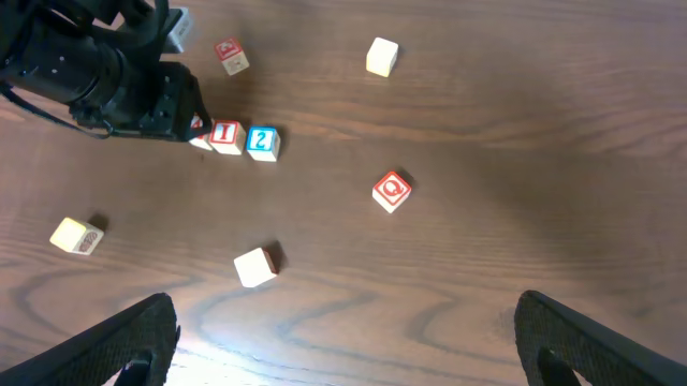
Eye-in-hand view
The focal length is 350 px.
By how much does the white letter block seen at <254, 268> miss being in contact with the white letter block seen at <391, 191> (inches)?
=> 5.0 inches
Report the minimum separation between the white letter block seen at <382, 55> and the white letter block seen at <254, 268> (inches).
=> 10.1 inches
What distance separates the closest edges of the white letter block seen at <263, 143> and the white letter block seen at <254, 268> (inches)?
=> 4.2 inches
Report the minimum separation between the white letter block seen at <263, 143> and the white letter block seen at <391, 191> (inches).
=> 4.7 inches
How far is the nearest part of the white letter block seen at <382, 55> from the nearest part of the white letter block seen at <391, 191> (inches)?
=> 5.5 inches
